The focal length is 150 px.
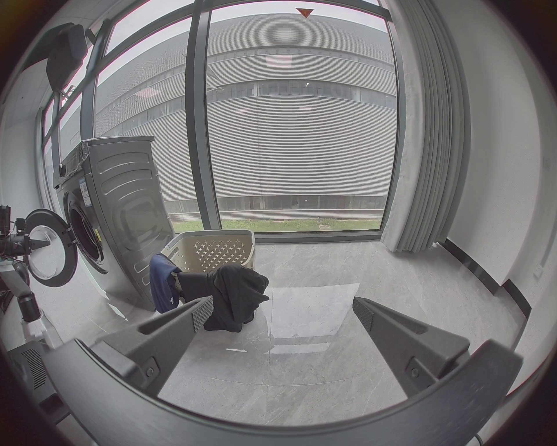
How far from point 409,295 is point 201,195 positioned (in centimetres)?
143.2

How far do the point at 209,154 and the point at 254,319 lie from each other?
3.530 ft

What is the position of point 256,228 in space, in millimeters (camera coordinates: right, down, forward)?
(-183, 51, 1244)

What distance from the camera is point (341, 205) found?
1154mm

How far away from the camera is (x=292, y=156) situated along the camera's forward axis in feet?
3.268

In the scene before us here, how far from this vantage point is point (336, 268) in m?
0.911

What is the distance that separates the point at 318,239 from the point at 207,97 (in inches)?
53.19

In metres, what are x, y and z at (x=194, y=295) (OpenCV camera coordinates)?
(-0.294, 0.255, 0.455)

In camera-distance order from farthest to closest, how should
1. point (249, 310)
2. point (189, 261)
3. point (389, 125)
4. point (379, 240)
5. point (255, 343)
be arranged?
1. point (379, 240)
2. point (389, 125)
3. point (189, 261)
4. point (255, 343)
5. point (249, 310)

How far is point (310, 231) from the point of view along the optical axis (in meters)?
1.253

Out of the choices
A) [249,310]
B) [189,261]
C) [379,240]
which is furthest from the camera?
[379,240]

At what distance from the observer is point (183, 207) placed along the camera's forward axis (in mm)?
1138

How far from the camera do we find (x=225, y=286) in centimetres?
43.6

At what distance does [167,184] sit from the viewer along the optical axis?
3.436 ft

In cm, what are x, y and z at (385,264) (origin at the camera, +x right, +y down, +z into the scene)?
(73.6, 28.8, 89.0)

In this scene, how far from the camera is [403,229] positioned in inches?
34.80

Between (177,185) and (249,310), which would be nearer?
(249,310)

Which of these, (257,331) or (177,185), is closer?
(257,331)

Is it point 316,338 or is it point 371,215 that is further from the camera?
point 371,215

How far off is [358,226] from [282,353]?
3.695 feet

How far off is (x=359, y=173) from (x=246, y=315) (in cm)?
115.6

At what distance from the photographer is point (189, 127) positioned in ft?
2.478

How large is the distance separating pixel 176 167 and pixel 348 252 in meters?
1.463
